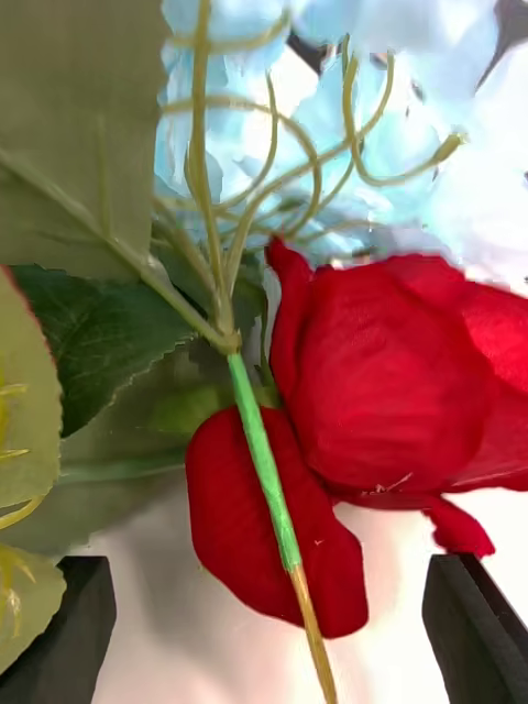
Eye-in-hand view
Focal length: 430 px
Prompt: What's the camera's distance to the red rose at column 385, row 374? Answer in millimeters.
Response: about 99 millimeters

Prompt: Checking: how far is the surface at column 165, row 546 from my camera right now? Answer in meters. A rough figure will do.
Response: about 0.12 meters

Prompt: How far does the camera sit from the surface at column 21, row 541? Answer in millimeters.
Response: about 111 millimeters

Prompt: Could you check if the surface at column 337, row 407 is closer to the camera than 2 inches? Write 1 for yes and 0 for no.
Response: 0

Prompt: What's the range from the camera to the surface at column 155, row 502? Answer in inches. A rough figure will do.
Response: about 5 inches

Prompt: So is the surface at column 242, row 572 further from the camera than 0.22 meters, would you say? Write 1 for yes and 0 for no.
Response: 0

